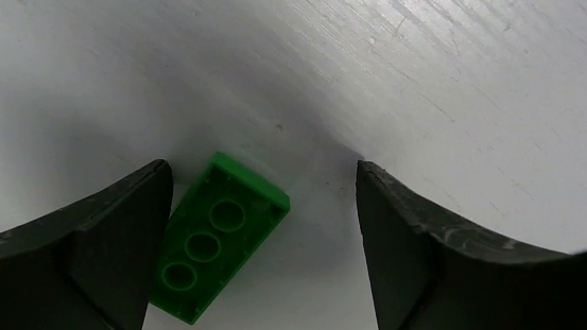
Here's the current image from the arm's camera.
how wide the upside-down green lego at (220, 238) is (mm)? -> 31 millimetres
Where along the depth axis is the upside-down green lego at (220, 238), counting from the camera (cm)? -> 14.8 centimetres
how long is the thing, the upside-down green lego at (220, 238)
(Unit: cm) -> 6.1 centimetres
